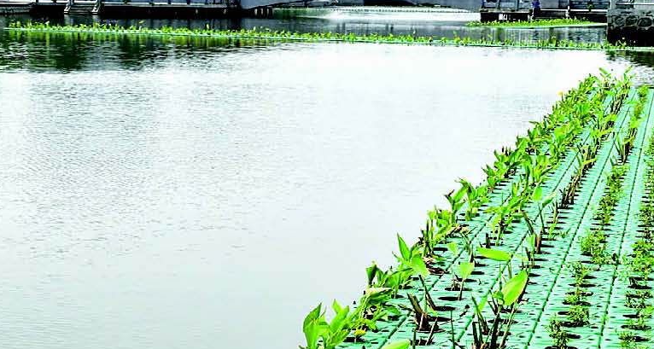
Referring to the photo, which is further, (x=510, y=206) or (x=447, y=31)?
(x=447, y=31)

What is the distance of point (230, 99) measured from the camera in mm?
18784

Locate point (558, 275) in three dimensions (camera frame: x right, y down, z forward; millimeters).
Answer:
(1113, 484, 6652)

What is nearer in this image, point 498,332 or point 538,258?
point 498,332

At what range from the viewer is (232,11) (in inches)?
2630

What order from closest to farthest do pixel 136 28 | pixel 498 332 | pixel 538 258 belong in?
pixel 498 332 < pixel 538 258 < pixel 136 28

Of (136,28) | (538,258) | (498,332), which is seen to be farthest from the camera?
(136,28)

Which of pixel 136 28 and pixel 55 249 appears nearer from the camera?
pixel 55 249

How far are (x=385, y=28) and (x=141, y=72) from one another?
35013 millimetres

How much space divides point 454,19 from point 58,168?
2673 inches

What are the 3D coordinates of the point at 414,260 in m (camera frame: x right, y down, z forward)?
(0.37, 0.36, 5.86)

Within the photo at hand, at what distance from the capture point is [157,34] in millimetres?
41297

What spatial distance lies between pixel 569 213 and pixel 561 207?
0.23 m

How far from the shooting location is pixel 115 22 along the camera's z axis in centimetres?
5386

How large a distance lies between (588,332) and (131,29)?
39606 millimetres

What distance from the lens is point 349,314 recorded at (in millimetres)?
5584

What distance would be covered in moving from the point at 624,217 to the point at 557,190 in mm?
1106

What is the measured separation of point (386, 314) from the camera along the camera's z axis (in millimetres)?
5701

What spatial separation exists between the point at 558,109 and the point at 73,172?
5.97 metres

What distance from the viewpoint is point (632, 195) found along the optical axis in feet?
30.8

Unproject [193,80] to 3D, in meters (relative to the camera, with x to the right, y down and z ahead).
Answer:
(-2.11, -1.49, 22.45)

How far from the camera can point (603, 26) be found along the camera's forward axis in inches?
2428

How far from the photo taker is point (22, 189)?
10384 millimetres
